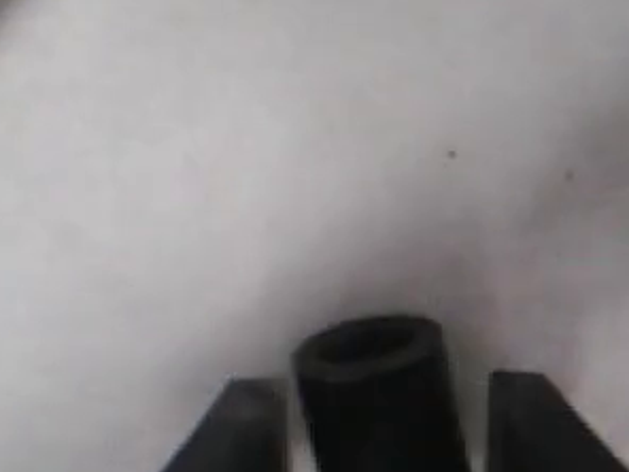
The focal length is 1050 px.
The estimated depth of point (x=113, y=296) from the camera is 12.9 centimetres.
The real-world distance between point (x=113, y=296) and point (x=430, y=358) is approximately 4.0 centimetres.
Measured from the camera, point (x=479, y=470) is 13.4 centimetres away.
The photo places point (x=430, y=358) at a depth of 11.5 centimetres.
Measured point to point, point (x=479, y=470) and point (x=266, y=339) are 3.2 centimetres apart.
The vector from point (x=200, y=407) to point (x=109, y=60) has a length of 4.4 centimetres.
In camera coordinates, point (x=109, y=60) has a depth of 12.3 centimetres.
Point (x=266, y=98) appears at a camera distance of 12.4 centimetres.
